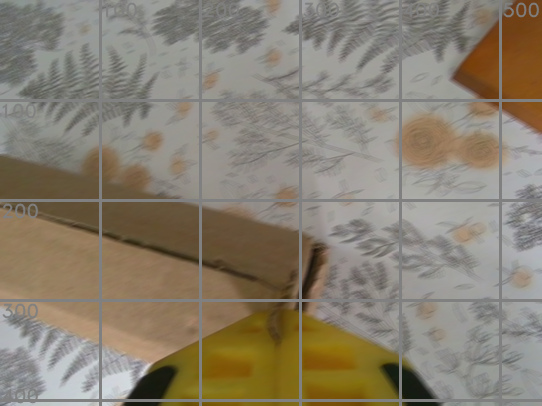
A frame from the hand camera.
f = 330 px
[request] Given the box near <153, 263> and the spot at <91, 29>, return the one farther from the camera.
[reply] the spot at <91, 29>
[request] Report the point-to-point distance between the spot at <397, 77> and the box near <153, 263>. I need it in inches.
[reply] 10.1 inches
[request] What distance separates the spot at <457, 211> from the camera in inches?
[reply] 9.8 inches
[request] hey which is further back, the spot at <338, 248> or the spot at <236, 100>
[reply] the spot at <236, 100>
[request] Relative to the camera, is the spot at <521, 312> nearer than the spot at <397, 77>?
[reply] yep
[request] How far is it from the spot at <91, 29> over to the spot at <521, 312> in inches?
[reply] 18.4 inches
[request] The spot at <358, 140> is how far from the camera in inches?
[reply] 10.8 inches
